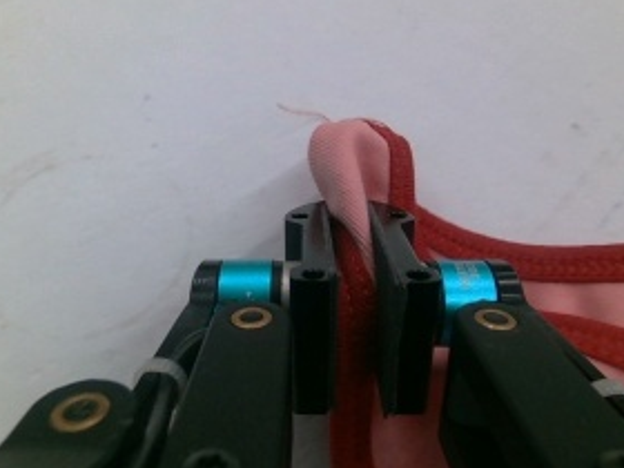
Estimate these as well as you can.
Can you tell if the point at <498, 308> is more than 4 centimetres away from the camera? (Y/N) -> Y
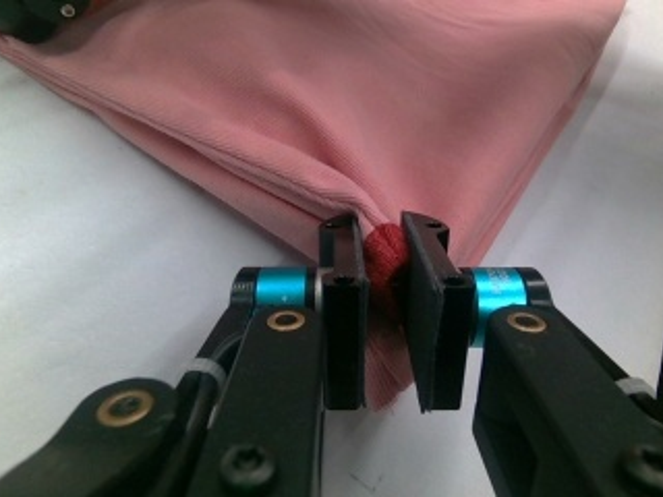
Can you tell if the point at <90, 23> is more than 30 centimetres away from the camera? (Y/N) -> N
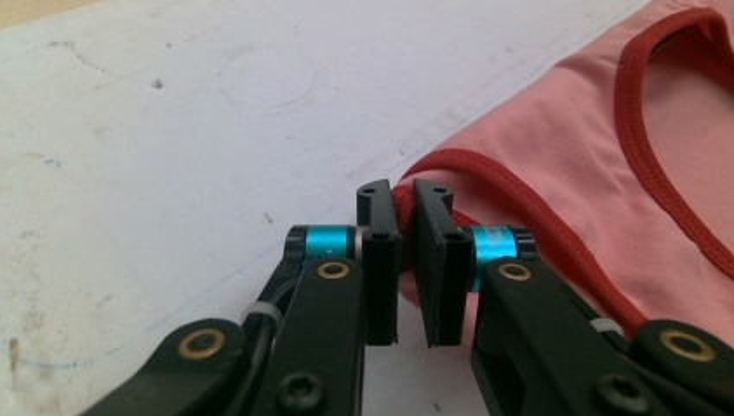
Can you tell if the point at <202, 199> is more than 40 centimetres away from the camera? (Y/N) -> N
